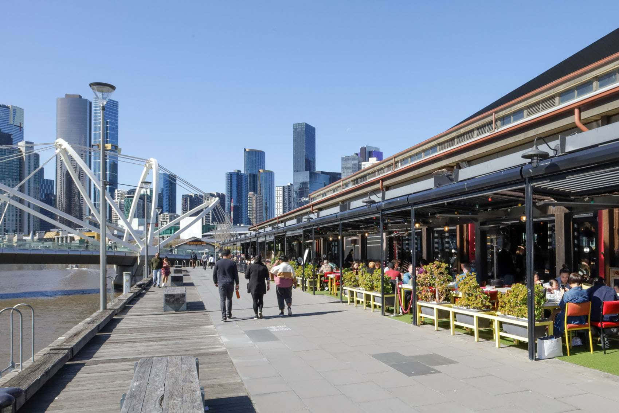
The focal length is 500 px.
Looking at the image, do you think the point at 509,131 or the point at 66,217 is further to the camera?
the point at 66,217

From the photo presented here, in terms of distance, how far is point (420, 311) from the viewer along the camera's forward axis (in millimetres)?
11023

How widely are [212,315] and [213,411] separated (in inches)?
328

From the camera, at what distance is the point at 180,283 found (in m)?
23.5

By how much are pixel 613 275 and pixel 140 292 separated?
18.1 m

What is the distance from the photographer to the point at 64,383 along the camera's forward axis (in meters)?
6.76

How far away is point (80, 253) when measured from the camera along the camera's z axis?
5806 cm

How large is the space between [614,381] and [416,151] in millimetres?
17644

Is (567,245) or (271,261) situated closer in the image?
(567,245)

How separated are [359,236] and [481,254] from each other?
12.8 m

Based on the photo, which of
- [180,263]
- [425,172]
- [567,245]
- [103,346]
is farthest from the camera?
[180,263]

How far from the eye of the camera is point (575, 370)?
673cm

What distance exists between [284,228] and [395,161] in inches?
264

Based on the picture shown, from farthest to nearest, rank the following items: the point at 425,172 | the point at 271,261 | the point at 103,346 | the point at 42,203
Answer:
1. the point at 42,203
2. the point at 271,261
3. the point at 425,172
4. the point at 103,346

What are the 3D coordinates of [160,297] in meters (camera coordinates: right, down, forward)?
(-6.02, 3.67, 20.16)

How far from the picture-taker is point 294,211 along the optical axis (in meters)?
34.2

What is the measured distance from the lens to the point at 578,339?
8234mm

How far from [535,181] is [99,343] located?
8402 mm

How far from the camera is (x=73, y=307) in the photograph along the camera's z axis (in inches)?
1214

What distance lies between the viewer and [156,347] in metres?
9.27

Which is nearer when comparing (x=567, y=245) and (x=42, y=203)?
(x=567, y=245)

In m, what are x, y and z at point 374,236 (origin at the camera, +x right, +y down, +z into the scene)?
(3.89, 1.76, 29.83)

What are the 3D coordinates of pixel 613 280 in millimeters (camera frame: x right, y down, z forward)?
(7540, 1824, 12391)
